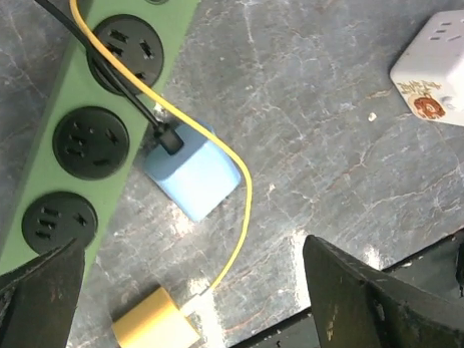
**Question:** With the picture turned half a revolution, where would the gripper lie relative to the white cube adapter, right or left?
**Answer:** right

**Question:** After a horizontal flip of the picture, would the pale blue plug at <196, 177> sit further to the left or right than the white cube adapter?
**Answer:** right

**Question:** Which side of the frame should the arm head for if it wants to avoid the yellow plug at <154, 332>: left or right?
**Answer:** right

